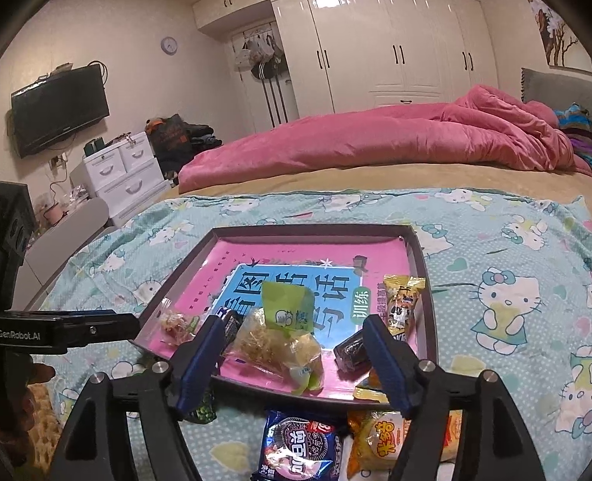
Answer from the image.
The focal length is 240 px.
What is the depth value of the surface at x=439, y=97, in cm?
184.2
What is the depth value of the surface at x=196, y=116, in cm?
217.6
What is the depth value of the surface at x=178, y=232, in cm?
45.6
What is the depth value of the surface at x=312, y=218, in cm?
40.9
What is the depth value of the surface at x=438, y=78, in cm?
171.8
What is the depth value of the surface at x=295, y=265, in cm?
30.4
